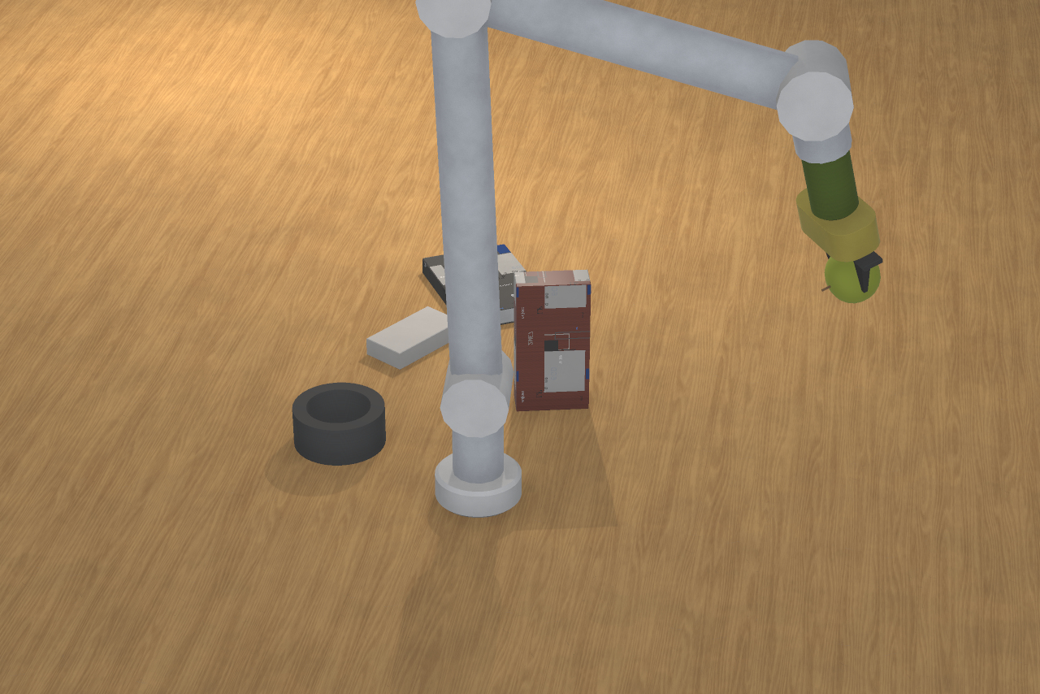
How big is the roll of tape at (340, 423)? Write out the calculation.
Real span ~ 10.6 cm
Endpoints: (293, 425), (384, 422)
Span in the image = sqrt((384 - 293)**2 + (425 - 422)**2) = 91 px
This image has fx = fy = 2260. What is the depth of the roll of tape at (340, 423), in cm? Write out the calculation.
Depth = focal length * real span / span in the image = 2260 * 10.6 / 91 = 263.3 cm
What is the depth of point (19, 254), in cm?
309.2
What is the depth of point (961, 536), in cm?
250.8
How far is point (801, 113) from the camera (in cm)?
222.5
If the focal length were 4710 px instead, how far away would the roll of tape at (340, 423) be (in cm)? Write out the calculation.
Depth = focal length * real span / span in the image = 4710 * 10.6 / 91 = 548.6 cm
